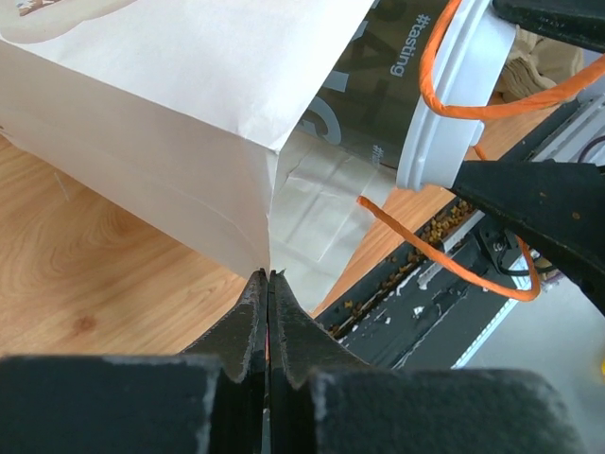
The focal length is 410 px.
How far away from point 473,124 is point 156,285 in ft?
0.85

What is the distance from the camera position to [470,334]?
48.9 centimetres

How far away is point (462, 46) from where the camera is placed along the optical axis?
14.0cm

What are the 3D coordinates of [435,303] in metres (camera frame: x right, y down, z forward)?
(0.148, 0.086, 0.470)

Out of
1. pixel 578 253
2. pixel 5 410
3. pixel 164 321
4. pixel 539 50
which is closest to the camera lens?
pixel 5 410

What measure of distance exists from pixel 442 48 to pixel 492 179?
3.27 inches

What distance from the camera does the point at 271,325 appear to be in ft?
0.31

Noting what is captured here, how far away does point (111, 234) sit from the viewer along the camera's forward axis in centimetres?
30.6

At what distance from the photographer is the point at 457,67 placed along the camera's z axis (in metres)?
0.14

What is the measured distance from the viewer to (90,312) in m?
0.29

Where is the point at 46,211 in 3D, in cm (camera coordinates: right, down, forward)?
(-18.8, -1.2, 28.6)

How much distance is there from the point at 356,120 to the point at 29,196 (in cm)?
24.8

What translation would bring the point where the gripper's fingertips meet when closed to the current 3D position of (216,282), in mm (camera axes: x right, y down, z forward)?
(-61, 29, 197)

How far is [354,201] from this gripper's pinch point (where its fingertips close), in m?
0.08

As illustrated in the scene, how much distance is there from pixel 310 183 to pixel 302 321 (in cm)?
12.0

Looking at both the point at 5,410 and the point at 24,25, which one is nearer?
the point at 5,410

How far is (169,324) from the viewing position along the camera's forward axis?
32.2 centimetres

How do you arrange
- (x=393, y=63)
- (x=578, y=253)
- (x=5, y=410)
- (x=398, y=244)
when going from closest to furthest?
(x=5, y=410)
(x=393, y=63)
(x=578, y=253)
(x=398, y=244)

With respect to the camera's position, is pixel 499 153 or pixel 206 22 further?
pixel 499 153

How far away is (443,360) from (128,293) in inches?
13.58

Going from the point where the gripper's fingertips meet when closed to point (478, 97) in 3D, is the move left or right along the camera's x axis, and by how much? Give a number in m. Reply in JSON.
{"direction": "right", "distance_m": 0.073}

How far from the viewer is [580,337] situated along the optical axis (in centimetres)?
60.3

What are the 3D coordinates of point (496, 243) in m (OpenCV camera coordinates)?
(0.237, 0.020, 0.517)

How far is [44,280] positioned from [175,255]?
0.10m

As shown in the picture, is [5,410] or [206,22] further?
[206,22]

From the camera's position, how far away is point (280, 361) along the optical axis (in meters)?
0.07

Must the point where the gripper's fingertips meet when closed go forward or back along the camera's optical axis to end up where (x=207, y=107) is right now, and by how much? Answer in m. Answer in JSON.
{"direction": "back", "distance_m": 0.044}
